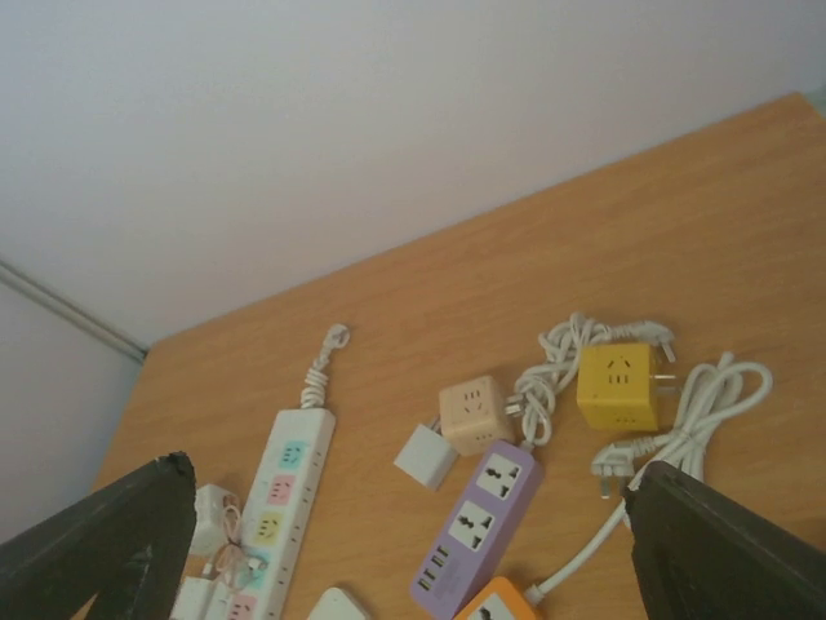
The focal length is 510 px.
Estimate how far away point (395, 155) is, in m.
0.663
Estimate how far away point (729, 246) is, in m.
0.507
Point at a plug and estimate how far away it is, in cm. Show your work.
Pixel: (471, 406)
Edges: (463, 383), (483, 450)
Apparent span = √((483 − 463)² + (450 − 383)²) = 70 px
Actual span ≈ 6.7 cm
Depth = focal length × actual span / apparent span = 510 × 6.7 / 70 = 48.8 cm
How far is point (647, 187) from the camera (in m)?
0.603
